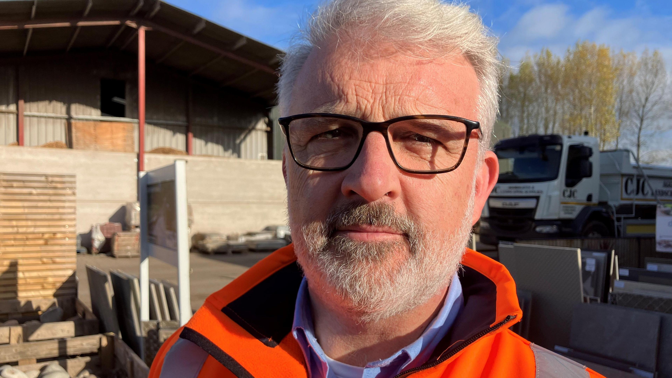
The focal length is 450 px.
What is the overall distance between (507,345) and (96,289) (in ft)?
17.8

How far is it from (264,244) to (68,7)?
1019 centimetres

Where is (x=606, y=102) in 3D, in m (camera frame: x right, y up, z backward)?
(19.74, 6.30, -33.09)

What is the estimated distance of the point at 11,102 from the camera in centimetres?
1770

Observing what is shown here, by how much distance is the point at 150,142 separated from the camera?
65.8 ft

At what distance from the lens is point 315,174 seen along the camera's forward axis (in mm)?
1308

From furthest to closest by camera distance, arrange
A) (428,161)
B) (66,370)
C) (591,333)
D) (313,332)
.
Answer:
(66,370), (591,333), (313,332), (428,161)

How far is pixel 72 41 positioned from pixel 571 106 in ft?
109

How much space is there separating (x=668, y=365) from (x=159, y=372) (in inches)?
131

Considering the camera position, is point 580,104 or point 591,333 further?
point 580,104

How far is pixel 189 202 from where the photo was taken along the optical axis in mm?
17219

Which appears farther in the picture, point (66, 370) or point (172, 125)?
point (172, 125)

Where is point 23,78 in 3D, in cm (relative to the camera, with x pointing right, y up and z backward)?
(-1228, 434, -1786)

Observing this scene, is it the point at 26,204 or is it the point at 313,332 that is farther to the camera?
the point at 26,204

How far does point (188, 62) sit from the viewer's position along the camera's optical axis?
19.7 meters

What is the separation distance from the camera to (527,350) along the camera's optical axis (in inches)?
48.9

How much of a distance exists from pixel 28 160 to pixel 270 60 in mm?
9219

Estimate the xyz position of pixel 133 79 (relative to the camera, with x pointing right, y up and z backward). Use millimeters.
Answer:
(-8778, 4740, -19688)

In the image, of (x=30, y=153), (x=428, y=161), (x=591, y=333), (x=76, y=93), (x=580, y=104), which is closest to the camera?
(x=428, y=161)

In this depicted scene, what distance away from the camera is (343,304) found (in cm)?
127

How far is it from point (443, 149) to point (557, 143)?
36.4 feet

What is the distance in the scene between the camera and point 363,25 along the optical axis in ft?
4.48

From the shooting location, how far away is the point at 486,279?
4.91 ft
